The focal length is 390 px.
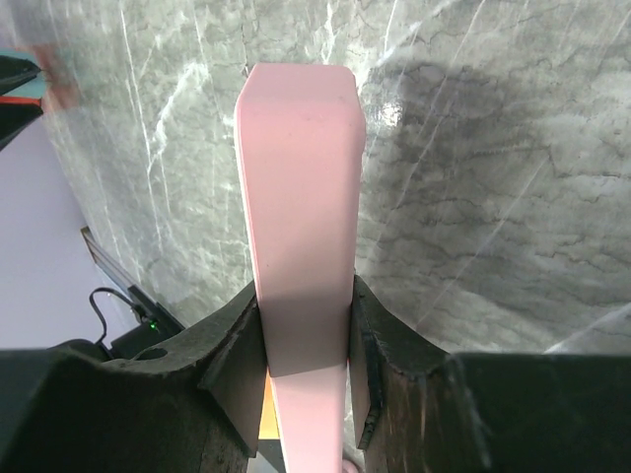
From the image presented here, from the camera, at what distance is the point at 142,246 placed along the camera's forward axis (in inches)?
17.51

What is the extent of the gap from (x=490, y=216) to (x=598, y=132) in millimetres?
39

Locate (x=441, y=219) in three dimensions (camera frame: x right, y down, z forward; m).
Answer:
(0.042, -0.006, 0.139)

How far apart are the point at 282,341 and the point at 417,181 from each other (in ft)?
0.269

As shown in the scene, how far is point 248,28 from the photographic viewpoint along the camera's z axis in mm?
165

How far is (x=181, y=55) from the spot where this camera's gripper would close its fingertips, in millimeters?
150

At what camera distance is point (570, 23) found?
0.293ft

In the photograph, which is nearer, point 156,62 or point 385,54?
point 385,54

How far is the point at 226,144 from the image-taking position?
219 mm

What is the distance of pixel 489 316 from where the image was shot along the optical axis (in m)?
0.143

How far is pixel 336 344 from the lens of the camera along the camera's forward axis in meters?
0.080

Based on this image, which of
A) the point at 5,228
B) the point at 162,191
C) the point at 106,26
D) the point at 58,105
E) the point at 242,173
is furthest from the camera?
the point at 5,228

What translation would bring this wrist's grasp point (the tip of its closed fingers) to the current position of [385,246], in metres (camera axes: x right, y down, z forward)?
(0.032, -0.013, 0.016)

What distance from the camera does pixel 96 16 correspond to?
0.866 ft

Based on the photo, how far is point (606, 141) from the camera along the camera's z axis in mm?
94

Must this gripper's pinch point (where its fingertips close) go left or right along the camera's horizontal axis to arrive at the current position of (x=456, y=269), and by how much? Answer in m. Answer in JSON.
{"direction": "right", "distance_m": 0.055}

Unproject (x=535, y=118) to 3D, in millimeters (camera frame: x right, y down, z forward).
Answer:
(57, -31, 103)

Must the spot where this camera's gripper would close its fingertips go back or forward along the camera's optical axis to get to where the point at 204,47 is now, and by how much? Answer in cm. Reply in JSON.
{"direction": "forward", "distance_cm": 4.4}

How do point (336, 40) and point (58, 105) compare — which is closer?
point (336, 40)

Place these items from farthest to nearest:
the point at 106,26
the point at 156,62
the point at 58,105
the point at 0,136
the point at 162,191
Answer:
the point at 58,105
the point at 0,136
the point at 162,191
the point at 106,26
the point at 156,62

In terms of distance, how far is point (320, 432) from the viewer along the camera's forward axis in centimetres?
3.0

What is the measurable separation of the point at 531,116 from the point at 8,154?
0.695 m

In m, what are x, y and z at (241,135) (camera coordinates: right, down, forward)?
(-0.017, -0.021, 0.080)

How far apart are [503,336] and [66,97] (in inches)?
17.97

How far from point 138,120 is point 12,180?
0.436 m

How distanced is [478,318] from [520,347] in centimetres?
1.7

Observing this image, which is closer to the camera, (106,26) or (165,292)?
(106,26)
